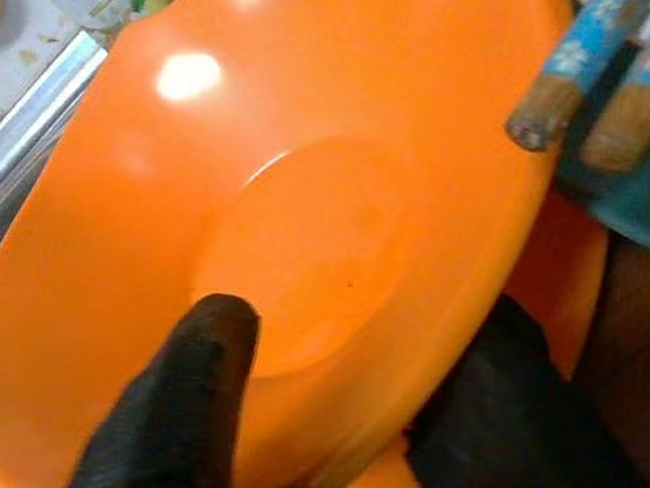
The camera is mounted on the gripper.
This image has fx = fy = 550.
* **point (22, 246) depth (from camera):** 20.3 centimetres
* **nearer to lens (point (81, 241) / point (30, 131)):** point (81, 241)
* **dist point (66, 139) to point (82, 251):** 4.6 centimetres
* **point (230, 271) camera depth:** 20.3 centimetres
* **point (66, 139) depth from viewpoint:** 21.5 centimetres
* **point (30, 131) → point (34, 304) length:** 36.3 centimetres
